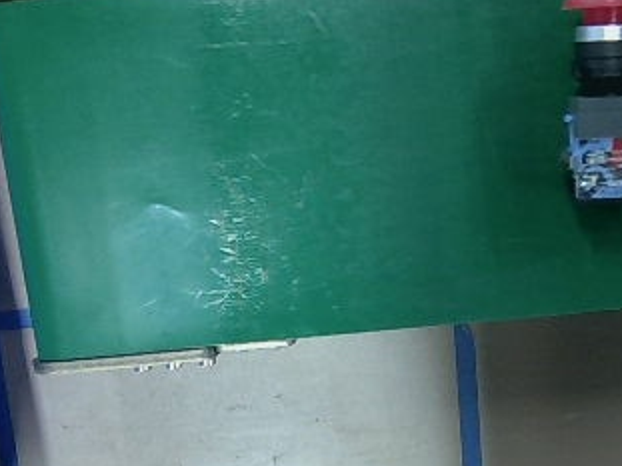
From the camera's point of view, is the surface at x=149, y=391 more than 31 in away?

No.

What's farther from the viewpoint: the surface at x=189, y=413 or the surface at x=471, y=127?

The surface at x=189, y=413.

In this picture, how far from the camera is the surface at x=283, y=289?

Approximately 15.6 in.

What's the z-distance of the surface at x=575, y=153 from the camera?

Approximately 14.1 in.

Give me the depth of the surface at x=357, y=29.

Approximately 15.0 in.

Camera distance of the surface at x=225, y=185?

Approximately 15.5 in.

